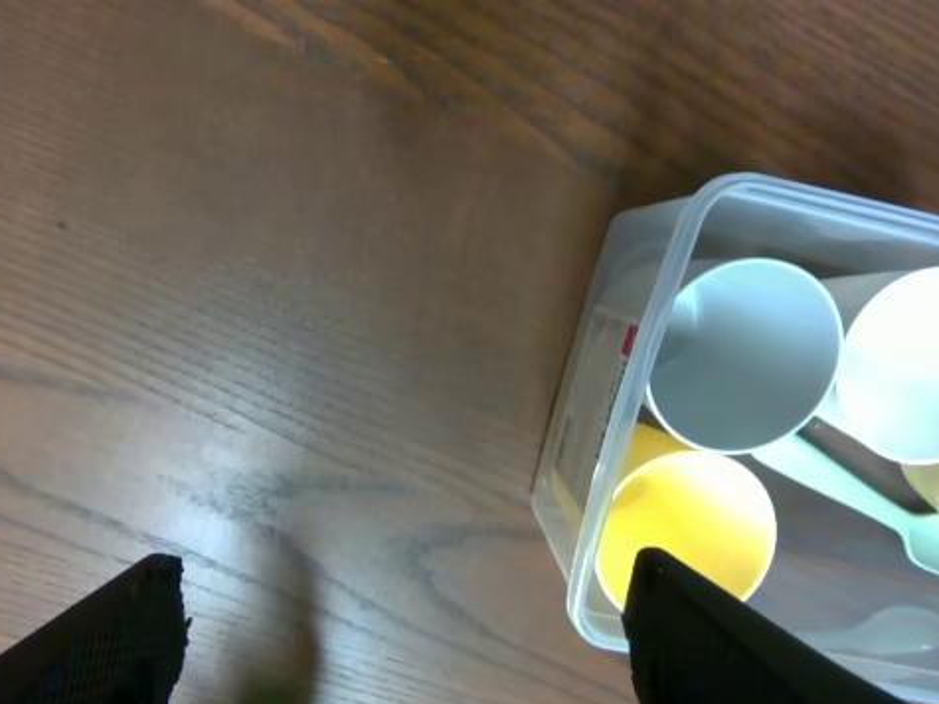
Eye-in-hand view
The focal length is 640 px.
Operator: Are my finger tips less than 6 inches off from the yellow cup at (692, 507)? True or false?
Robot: false
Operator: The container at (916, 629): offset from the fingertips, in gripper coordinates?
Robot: 314 millimeters right; 243 millimeters down; 201 millimeters forward
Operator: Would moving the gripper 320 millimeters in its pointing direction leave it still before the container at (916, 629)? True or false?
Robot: false
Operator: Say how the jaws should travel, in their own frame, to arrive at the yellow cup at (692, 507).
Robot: 132 millimeters right; 111 millimeters down; 153 millimeters forward
